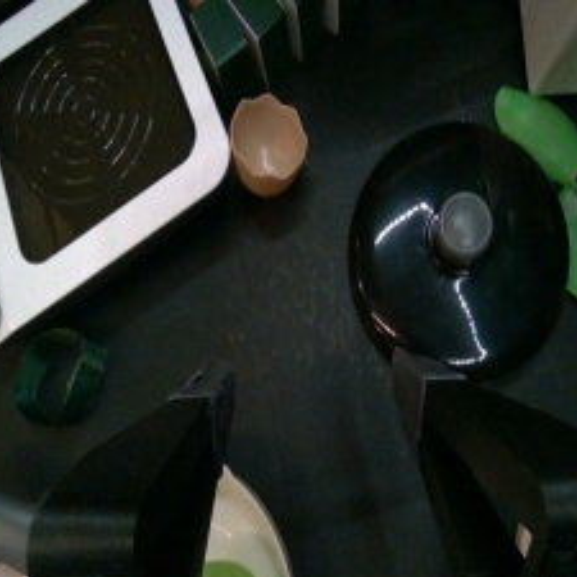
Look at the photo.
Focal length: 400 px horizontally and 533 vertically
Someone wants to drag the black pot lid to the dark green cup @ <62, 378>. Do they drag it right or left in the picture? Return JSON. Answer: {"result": "left"}
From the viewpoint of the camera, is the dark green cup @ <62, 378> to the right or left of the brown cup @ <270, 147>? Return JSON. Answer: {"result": "left"}
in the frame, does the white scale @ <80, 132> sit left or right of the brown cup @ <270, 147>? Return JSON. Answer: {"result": "left"}
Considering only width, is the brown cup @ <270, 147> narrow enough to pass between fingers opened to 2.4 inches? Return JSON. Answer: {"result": true}
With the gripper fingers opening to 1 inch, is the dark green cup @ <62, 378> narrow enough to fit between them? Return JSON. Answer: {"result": false}
